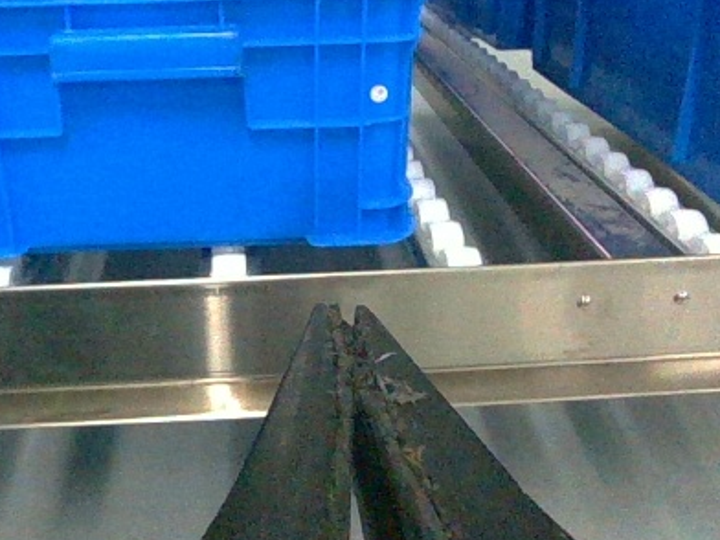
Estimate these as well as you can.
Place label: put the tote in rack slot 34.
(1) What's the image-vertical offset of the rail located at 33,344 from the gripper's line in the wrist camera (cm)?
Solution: Down by 23.2 cm
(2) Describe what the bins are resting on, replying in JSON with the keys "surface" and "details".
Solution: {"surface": "roller rack", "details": "rows of white rollers behind a metal front rail"}
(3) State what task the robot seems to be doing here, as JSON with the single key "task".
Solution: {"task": "reaching toward a bin on a roller rack, perhaps to pick something from it or handle it"}
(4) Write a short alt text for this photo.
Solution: Dark gripper facing a blue plastic bin on a roller rack
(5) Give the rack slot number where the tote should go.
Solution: Slot 34
